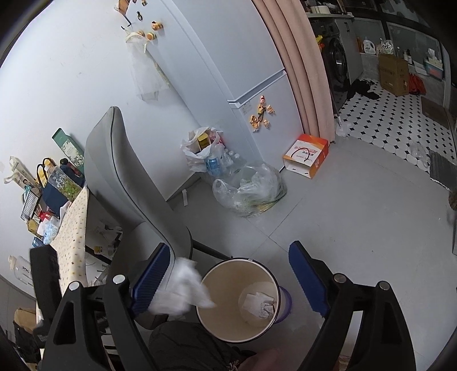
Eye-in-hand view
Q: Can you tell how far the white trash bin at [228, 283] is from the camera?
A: Roughly 538 millimetres.
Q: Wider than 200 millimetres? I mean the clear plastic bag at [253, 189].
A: Yes.
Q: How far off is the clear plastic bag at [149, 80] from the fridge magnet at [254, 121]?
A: Roughly 712 millimetres.
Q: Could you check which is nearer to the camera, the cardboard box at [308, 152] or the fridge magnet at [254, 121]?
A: The fridge magnet.
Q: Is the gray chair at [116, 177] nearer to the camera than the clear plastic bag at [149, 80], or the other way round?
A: The gray chair.
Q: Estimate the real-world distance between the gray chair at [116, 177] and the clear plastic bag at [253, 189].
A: Roughly 661 millimetres.
